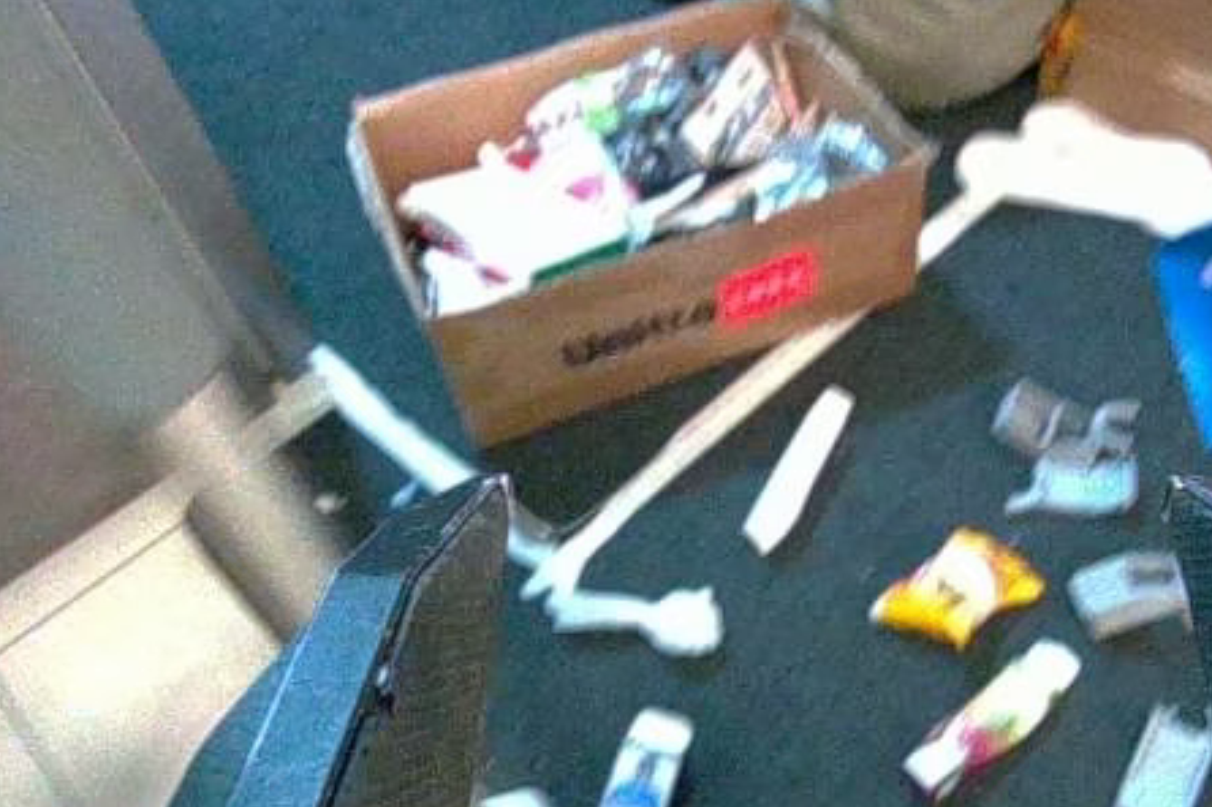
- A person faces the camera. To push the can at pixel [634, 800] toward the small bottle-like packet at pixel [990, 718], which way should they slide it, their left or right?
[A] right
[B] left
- [B]
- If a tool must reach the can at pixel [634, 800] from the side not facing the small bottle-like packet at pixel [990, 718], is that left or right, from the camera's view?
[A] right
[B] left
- [B]
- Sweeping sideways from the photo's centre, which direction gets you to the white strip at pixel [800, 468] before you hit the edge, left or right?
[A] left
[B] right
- [B]
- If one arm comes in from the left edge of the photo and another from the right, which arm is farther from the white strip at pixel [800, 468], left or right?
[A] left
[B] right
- [A]
